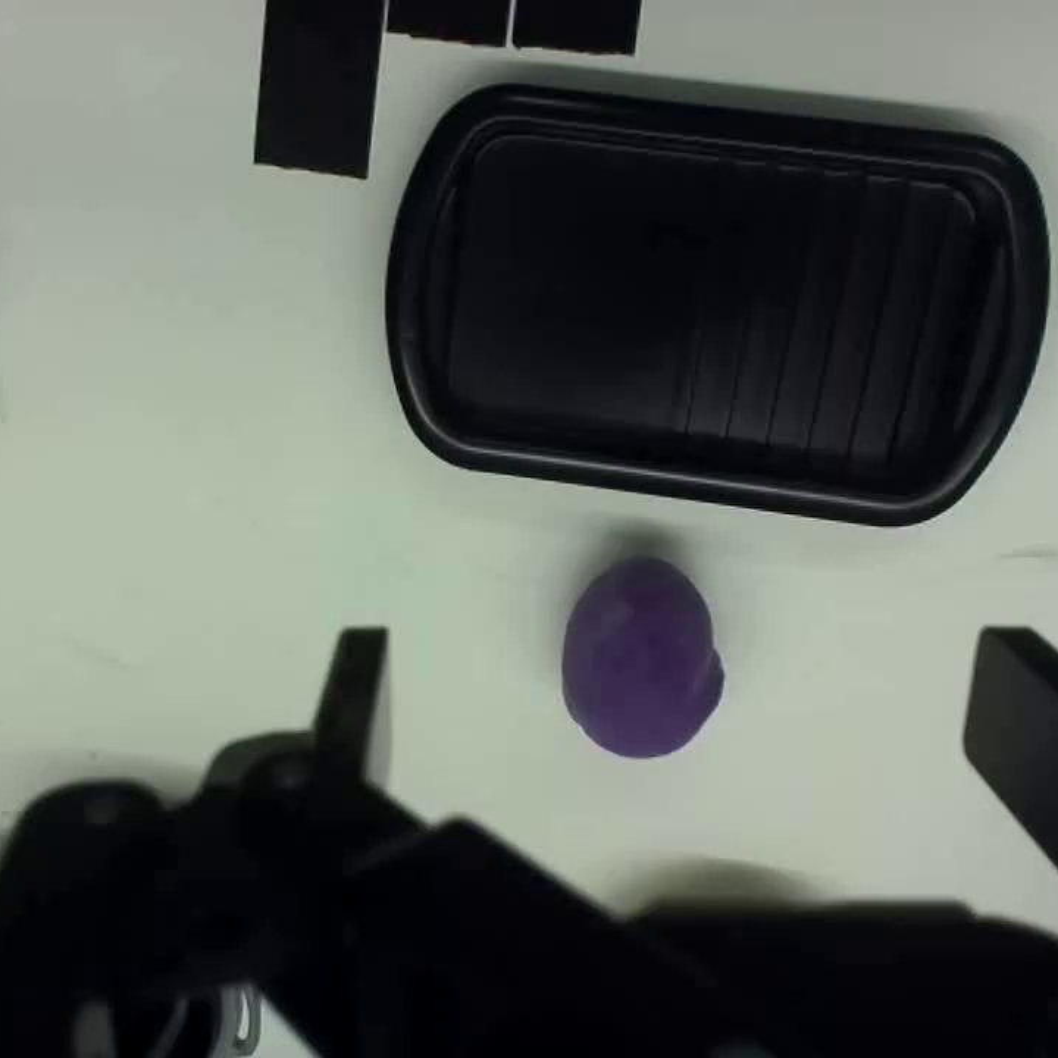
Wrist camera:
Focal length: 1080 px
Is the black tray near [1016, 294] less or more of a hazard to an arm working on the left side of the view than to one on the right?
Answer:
less
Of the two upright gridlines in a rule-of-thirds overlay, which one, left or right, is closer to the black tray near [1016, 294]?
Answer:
right
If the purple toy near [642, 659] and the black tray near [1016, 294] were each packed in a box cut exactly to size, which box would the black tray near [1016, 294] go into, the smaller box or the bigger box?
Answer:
the bigger box
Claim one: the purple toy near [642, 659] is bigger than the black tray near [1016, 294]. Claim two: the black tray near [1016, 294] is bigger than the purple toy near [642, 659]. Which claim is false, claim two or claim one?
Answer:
claim one
